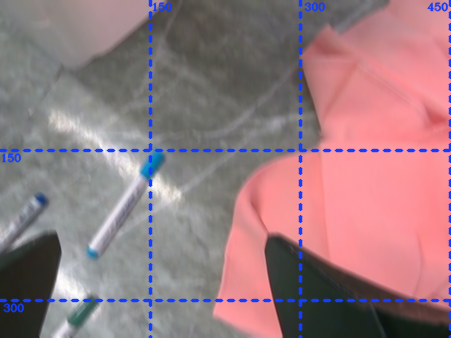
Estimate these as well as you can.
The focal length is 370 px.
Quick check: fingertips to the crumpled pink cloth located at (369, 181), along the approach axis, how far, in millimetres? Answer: 122 mm
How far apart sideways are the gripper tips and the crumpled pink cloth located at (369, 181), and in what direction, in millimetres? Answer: 167 mm to the right
